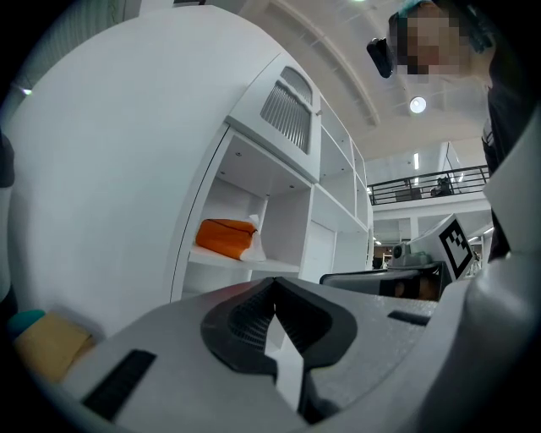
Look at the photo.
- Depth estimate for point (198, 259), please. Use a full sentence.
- The estimated depth of point (198, 259) from the camera is 17.7 centimeters.
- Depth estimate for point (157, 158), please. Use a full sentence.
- The estimated depth of point (157, 158) from the camera is 15.1 centimeters.
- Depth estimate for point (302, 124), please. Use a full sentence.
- The estimated depth of point (302, 124) from the camera is 37.2 centimeters.
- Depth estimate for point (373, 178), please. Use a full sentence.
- The estimated depth of point (373, 178) from the camera is 339.0 centimeters.
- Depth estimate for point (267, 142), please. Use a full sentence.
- The estimated depth of point (267, 142) from the camera is 26.4 centimeters.
